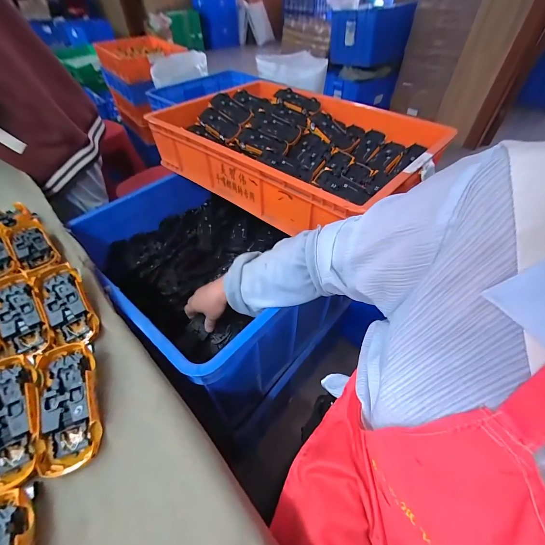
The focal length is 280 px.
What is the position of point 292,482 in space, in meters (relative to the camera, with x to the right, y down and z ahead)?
(0.025, 0.267, 0.354)

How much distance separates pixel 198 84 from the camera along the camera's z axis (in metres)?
1.33

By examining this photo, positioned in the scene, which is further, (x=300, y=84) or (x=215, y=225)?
(x=300, y=84)

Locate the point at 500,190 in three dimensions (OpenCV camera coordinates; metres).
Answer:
(0.138, -0.050, 0.168)

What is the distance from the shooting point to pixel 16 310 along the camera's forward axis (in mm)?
372

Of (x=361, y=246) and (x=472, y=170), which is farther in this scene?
(x=361, y=246)

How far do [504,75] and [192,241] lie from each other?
6.413 feet

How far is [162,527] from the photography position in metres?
0.25

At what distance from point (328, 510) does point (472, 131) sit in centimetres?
230.5

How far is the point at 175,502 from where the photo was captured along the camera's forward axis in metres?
0.26

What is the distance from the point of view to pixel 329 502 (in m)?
0.33

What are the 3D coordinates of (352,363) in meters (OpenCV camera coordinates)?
(0.301, 0.342, 1.042)

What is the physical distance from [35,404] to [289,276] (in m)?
0.33

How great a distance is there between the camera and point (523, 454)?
15.9 centimetres

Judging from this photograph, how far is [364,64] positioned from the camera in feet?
7.07

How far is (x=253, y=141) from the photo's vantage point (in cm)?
64.6

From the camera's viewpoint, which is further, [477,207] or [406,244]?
[406,244]

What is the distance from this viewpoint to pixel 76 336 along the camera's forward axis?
379 mm

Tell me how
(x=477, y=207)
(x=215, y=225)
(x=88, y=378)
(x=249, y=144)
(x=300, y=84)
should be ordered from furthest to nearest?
(x=300, y=84)
(x=215, y=225)
(x=249, y=144)
(x=88, y=378)
(x=477, y=207)

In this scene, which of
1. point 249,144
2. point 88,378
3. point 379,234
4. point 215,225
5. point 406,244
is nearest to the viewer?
point 406,244

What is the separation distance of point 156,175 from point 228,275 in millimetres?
905

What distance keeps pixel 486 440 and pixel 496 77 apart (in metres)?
2.08

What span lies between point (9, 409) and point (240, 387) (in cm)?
33.2
